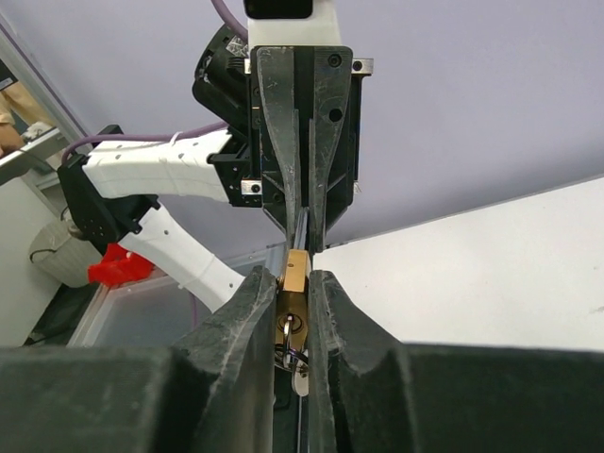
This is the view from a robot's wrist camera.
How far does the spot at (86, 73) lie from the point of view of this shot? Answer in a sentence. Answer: The spot at (86, 73) appears at a camera distance of 68.3 centimeters.
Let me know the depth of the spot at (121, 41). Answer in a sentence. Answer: Looking through the camera, the spot at (121, 41) is about 64.8 centimeters away.
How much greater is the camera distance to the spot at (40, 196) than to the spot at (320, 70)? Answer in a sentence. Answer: The additional distance from the camera to the spot at (40, 196), beyond the spot at (320, 70), is 255.6 centimeters.
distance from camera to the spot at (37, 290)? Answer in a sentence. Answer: The distance from the camera to the spot at (37, 290) comes out to 254.5 centimeters.
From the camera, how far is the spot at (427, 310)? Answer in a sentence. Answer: The camera is separated from the spot at (427, 310) by 66.1 centimeters.
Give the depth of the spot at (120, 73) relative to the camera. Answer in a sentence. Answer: The estimated depth of the spot at (120, 73) from the camera is 68.2 centimeters.
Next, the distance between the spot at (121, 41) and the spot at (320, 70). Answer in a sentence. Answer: From the spot at (121, 41) to the spot at (320, 70) it is 55.4 centimeters.
